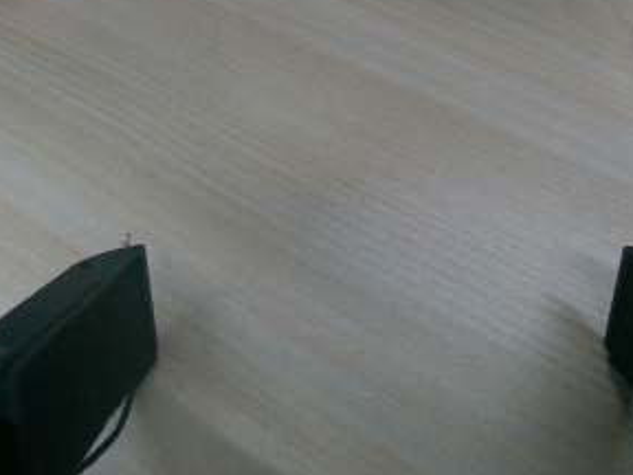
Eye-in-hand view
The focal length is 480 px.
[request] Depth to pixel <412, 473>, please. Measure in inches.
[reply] Approximately 3 inches.
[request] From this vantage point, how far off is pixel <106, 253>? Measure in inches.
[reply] About 3 inches from the camera.
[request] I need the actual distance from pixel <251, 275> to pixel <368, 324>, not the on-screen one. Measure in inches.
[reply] My estimate is 1 inch.
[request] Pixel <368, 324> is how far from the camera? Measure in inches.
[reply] Looks like 4 inches.
